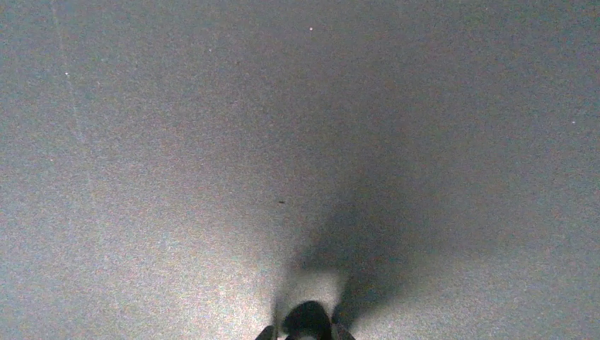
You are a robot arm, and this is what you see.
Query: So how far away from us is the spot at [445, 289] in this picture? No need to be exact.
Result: 10 cm
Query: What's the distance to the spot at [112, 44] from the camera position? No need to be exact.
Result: 10 cm
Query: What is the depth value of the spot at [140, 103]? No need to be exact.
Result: 10 cm
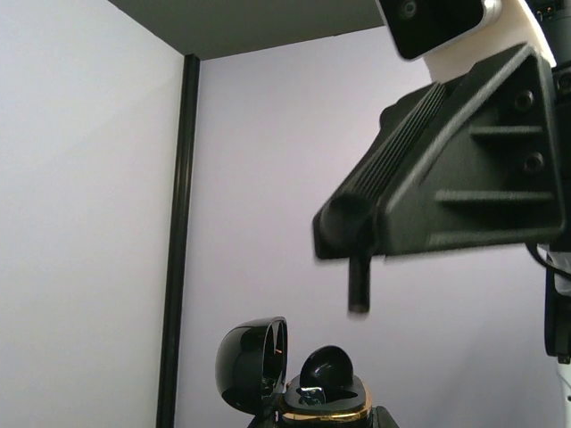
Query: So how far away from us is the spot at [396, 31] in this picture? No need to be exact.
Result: 17 cm
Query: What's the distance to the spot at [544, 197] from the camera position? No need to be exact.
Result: 11 cm
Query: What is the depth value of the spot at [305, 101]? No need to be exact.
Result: 87 cm
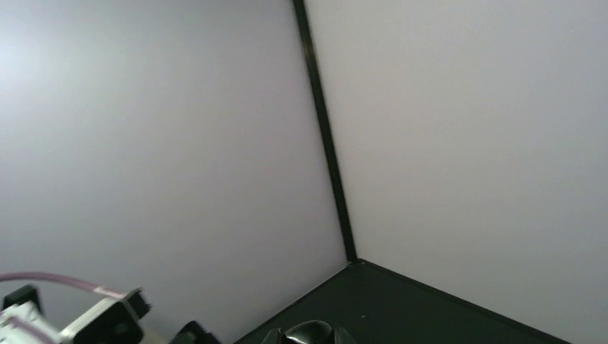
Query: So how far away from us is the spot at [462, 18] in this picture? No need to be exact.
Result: 59 cm
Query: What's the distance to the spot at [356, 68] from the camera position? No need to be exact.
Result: 83 cm
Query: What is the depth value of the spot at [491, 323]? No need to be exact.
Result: 69 cm
